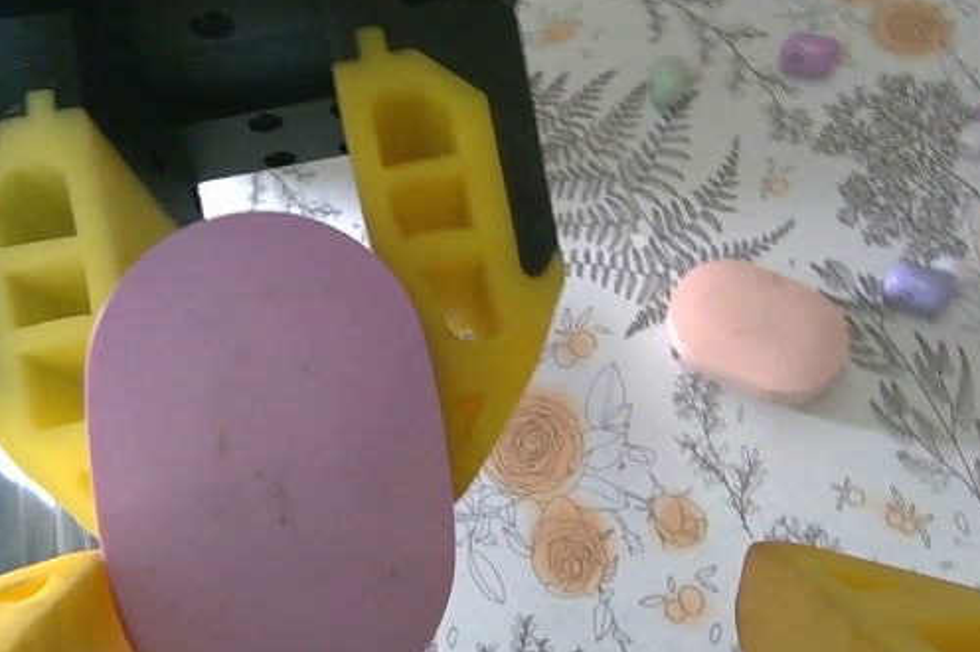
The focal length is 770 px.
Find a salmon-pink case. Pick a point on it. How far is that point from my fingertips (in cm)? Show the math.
Where the fingertips would meet: at (440, 585), depth ≈ 9.3 cm
Salmon-pink case: at (757, 330), depth ≈ 25.8 cm
Forward = object depth − fingertip depth = 25.8 − 9.3 = 16.5 cm
Right of the fingertips ≈ 10.8 cm
Down from the fingertips ≈ -2.2 cm
Straight-line distance = √(forward² + right² + down²) = √(16.5² + 10.8² + (-2.2)²) = 19.8 cm
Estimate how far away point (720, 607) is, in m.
0.252
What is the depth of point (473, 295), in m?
0.109
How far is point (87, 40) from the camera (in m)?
0.109
